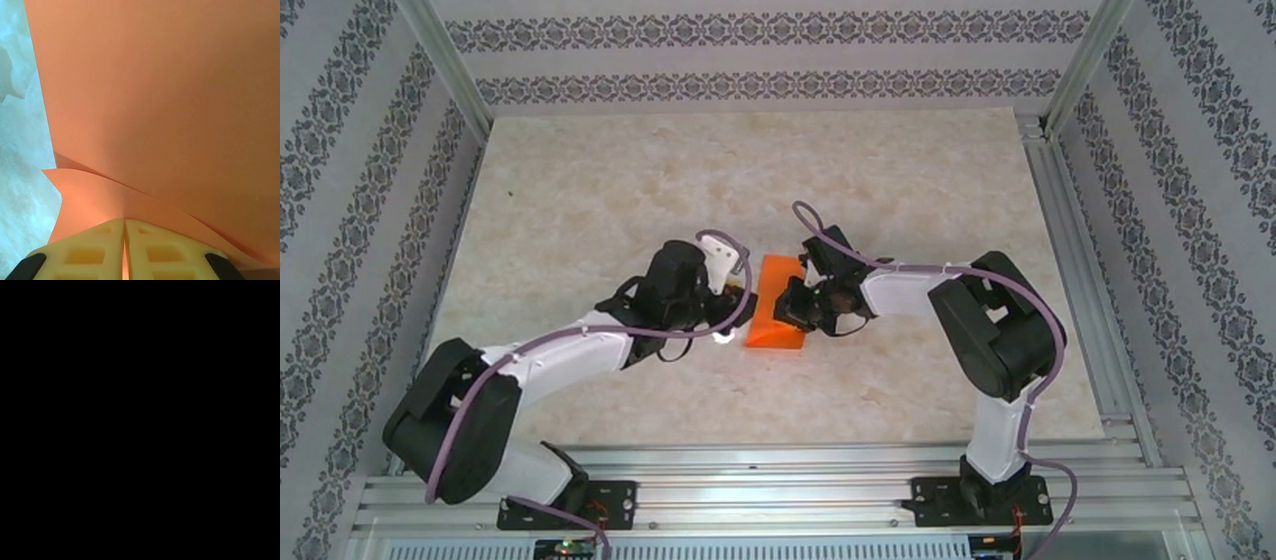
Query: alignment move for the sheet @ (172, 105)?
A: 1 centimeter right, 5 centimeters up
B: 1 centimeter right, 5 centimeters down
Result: A
